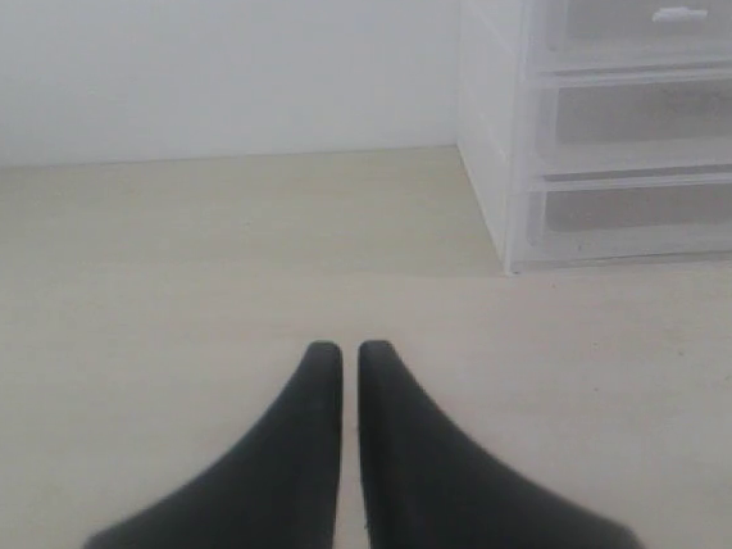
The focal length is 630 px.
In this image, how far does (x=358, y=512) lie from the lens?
1.026 feet

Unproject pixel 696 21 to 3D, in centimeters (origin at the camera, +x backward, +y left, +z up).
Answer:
(-38.0, -19.9, 15.2)

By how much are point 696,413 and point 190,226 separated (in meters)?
0.405

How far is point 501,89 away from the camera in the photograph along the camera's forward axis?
0.437m

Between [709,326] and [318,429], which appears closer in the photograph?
[318,429]

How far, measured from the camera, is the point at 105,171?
658 millimetres

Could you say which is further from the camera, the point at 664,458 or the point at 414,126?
the point at 414,126

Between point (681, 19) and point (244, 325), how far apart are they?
33.6 centimetres

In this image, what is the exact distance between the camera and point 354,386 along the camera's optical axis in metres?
0.116

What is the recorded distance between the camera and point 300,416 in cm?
8.7

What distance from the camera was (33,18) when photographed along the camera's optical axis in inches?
22.99

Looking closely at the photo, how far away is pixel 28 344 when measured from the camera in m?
0.428

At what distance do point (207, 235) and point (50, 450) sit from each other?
0.230 metres

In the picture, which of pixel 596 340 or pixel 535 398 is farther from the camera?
pixel 596 340

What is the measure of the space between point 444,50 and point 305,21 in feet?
0.449

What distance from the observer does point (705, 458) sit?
1.086 feet

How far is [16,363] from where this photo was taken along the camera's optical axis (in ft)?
1.354

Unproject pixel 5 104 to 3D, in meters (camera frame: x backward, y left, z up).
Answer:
(-0.631, 0.366, 0.173)

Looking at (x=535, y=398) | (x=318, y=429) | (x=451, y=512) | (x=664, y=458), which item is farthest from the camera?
(x=535, y=398)

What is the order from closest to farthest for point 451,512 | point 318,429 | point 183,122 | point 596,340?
1. point 451,512
2. point 318,429
3. point 596,340
4. point 183,122

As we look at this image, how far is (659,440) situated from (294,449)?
0.315 meters

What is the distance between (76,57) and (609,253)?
0.519m

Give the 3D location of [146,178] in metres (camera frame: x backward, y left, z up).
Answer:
(-0.639, 0.224, 0.098)
